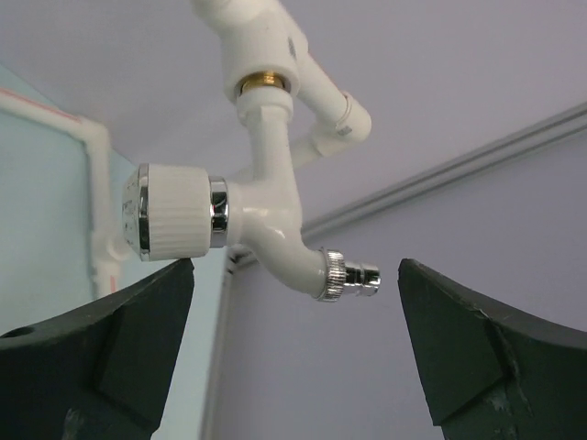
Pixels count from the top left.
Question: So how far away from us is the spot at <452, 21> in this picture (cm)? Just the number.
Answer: 41.8

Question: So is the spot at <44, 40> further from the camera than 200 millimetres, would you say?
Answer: yep

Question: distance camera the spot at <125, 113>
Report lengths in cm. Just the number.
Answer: 52.2

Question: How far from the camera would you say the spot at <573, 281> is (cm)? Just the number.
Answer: 41.8

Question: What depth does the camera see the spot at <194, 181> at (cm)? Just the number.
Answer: 13.5

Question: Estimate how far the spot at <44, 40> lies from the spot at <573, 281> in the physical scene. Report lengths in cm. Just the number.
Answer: 70.7

